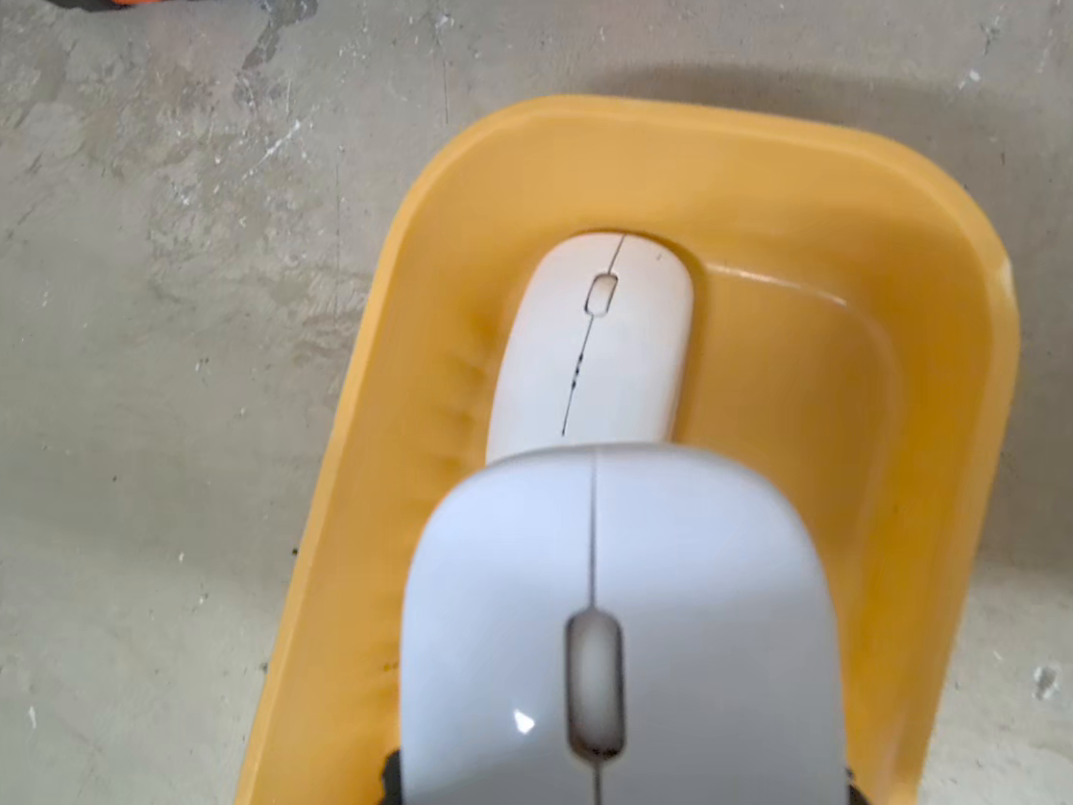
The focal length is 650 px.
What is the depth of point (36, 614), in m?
0.295
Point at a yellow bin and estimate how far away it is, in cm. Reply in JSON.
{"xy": [856, 317], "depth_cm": 20.8}
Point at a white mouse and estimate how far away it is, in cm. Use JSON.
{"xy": [593, 360], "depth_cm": 20.0}
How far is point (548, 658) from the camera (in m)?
0.074
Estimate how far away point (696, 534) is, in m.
0.074
